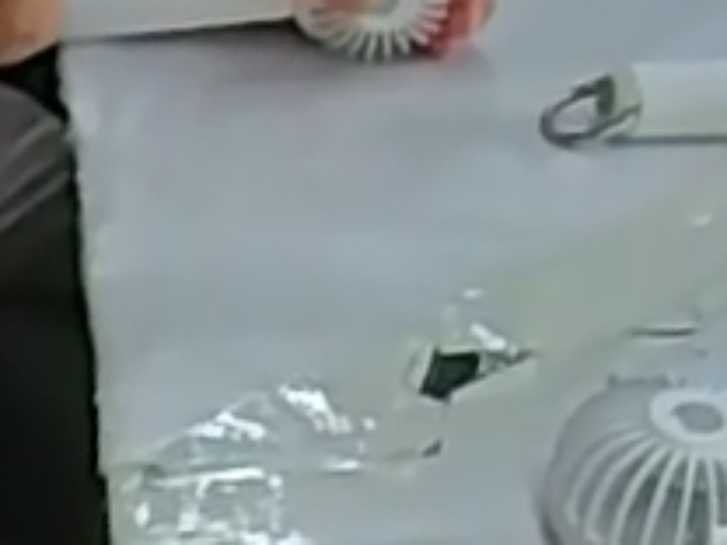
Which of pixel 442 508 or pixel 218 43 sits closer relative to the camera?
pixel 442 508

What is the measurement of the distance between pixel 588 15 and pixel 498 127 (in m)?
0.091

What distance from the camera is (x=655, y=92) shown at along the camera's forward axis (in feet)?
2.185

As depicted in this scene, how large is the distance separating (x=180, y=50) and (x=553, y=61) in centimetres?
12.1

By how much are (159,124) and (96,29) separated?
57mm

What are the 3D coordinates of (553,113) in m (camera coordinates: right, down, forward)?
(0.059, -0.049, 0.668)

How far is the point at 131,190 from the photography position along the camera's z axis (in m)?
0.610

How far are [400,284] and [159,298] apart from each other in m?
0.064

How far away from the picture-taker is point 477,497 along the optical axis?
1.644ft

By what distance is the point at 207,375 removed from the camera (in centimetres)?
52.7

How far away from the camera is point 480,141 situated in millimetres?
655

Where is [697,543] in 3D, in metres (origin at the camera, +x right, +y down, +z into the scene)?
(0.073, 0.059, 0.468)

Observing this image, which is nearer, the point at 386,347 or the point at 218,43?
the point at 386,347

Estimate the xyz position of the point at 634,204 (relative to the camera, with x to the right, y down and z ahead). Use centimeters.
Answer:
(8.1, -2.0, 63.9)

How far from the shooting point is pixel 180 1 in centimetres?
68.8

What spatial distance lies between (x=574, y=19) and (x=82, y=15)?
0.167 meters

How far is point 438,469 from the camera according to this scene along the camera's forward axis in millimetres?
511

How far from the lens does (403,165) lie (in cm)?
63.5

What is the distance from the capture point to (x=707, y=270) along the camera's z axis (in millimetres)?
601

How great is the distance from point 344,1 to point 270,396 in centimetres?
19.1
